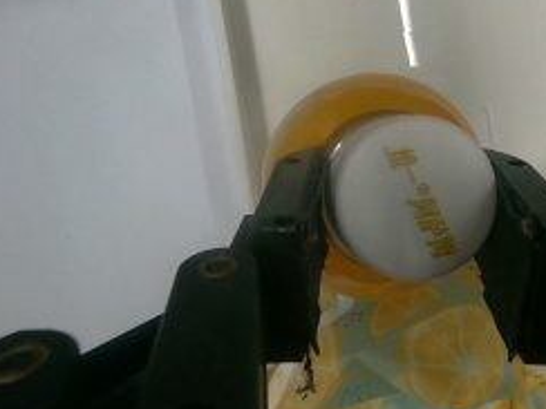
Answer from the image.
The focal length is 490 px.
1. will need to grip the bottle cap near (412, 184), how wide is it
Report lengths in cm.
3.2
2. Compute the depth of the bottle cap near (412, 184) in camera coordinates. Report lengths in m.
0.091
